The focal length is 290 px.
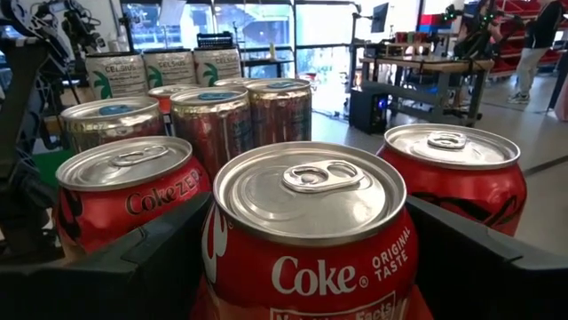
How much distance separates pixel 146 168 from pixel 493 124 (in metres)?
4.269

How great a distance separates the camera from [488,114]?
12.554ft

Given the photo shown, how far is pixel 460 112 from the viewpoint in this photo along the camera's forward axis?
124.94 inches

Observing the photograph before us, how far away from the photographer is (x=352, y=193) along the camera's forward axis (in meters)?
0.081

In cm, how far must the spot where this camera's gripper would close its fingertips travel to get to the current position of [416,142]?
6.1

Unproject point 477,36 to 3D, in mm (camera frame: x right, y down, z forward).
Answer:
(1990, -1222, 2900)

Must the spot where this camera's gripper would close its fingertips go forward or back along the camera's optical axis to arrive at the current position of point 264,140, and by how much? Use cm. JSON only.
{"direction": "forward", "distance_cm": 10.2}

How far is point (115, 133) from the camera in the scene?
15.2cm

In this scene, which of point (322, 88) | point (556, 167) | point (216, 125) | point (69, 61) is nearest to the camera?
point (216, 125)

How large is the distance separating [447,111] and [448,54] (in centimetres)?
59.9

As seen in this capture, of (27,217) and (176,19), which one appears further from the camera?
(176,19)

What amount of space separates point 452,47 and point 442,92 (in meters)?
0.684

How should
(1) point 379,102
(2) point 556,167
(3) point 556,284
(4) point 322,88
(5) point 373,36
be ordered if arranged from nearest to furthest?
(3) point 556,284, (2) point 556,167, (1) point 379,102, (5) point 373,36, (4) point 322,88

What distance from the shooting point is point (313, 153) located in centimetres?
10.0

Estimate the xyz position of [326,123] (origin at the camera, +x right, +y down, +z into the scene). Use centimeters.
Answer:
(57.5, -43.8, 380.9)

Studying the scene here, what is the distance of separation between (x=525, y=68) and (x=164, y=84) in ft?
16.411

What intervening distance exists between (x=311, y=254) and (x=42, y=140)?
1.938ft

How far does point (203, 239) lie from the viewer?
82 millimetres

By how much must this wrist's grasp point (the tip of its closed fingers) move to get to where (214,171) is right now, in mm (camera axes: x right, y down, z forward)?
(-56, -9, 82)

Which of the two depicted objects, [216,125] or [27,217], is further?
[27,217]

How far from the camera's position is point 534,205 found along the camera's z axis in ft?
6.454

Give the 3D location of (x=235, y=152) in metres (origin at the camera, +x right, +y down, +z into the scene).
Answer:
(-0.031, -0.003, 0.193)

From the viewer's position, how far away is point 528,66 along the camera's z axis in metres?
3.801

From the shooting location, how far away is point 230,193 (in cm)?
8.0

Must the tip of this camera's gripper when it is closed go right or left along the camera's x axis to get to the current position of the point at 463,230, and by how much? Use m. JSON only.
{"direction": "right", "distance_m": 0.036}

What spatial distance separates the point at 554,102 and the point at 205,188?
196.68 inches

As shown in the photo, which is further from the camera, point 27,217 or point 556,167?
point 556,167
